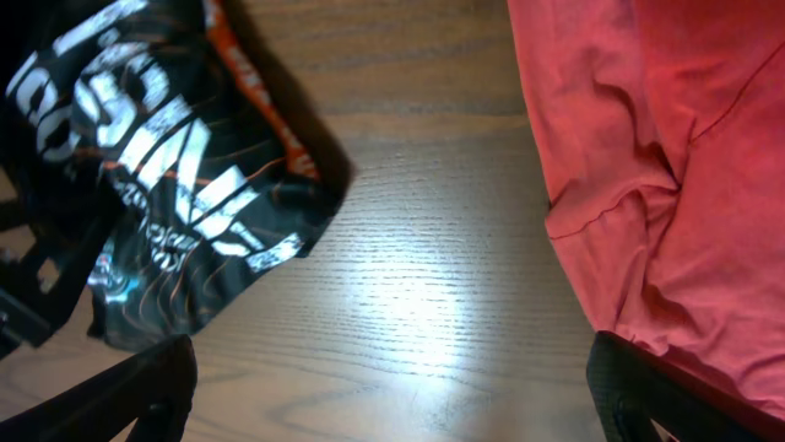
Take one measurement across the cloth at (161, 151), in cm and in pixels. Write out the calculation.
Physical span: about 13.8 cm
Edges: (44, 198), (273, 107)
Span in the image = sqrt((273 - 44)^2 + (198 - 107)^2) = 246 px
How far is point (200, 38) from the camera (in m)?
0.219
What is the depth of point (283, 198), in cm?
22.2
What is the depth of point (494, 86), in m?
0.212
